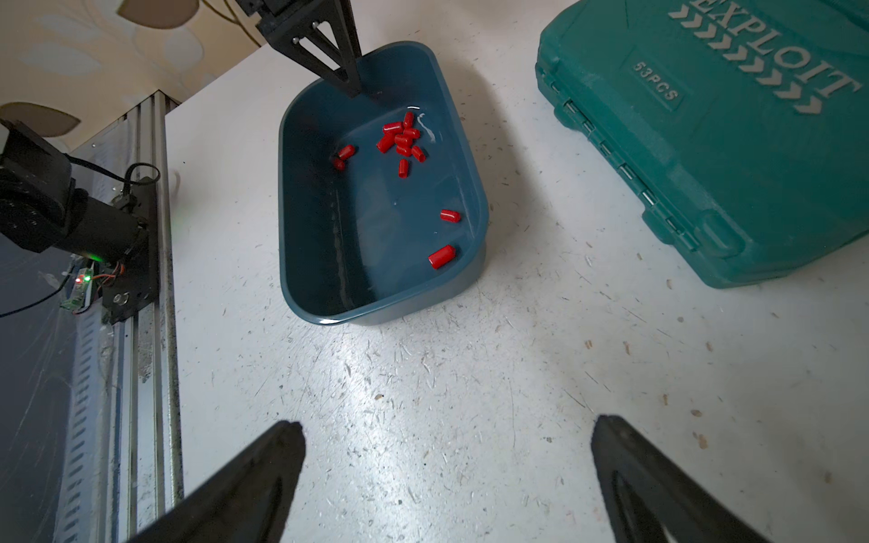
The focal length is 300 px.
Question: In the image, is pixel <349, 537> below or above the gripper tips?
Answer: Below.

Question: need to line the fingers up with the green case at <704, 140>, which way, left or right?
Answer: Right.

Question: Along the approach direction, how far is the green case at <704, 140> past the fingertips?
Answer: About 14.1 cm.

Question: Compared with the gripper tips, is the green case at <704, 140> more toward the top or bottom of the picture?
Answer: Top.

